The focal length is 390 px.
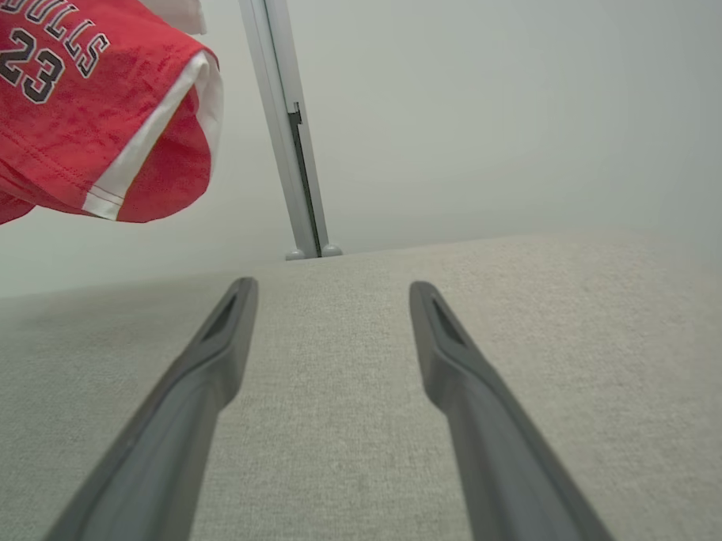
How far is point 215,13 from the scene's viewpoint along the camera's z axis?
21.35 inches

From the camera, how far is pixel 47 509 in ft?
0.631

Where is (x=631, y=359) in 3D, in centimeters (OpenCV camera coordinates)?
(16.9, 5.6, 24.7)

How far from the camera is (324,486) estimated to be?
0.193 m

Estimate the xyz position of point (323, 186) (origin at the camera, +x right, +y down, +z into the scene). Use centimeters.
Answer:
(-6.6, -14.7, 66.7)

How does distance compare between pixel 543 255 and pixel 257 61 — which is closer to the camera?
pixel 543 255

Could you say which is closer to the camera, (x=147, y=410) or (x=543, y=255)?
(x=147, y=410)

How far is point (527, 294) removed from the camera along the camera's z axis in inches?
12.54

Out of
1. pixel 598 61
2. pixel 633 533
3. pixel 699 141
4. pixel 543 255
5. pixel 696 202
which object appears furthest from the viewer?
pixel 696 202

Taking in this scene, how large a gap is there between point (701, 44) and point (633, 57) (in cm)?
9.3

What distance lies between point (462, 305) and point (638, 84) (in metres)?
0.519

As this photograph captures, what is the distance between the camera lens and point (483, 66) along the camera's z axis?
1.872 ft

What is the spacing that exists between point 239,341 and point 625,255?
38.4 cm

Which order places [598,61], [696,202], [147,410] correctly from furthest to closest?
[696,202] > [598,61] > [147,410]

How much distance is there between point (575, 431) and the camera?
20.8 centimetres

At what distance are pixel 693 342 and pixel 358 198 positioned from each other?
50.7 centimetres

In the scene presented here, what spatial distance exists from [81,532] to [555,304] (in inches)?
12.47

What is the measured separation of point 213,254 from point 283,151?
247mm

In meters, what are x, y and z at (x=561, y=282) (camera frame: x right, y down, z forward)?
(0.167, 0.010, 0.329)

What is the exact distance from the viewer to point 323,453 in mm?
209

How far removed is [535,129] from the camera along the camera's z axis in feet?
2.007

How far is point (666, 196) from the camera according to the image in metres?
0.656
